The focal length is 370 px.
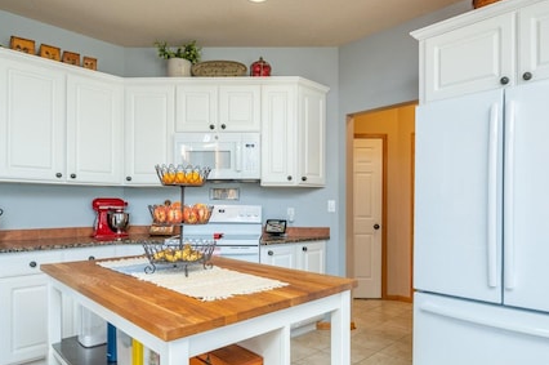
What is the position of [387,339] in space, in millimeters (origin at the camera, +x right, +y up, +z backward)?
(1014, -1428, -3254)

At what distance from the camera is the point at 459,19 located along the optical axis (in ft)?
6.94

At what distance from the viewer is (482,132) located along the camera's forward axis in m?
1.92

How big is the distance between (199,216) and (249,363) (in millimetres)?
579

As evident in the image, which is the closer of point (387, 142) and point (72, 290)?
point (72, 290)

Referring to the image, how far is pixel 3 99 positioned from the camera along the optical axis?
106 inches

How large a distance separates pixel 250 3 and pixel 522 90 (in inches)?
79.2

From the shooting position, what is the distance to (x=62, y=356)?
5.21 feet

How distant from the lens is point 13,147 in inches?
107

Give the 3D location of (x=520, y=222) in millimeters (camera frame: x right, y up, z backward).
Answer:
(1163, -196, -1766)

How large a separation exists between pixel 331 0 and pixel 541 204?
2051 millimetres

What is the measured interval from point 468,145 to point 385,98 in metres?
1.52

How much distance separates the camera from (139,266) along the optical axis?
165cm

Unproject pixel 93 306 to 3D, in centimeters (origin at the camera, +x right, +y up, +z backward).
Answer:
(-63, -43, -125)

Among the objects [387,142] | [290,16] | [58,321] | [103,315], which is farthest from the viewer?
[387,142]

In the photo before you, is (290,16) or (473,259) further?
(290,16)

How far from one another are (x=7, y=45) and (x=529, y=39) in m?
3.62

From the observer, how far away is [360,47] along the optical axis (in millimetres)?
3610

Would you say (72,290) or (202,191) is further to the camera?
(202,191)

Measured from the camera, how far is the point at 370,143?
16.1 feet

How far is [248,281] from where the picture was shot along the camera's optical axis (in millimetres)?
1350

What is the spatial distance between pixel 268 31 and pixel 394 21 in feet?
3.57

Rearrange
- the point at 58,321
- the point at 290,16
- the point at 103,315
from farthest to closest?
the point at 290,16 → the point at 58,321 → the point at 103,315
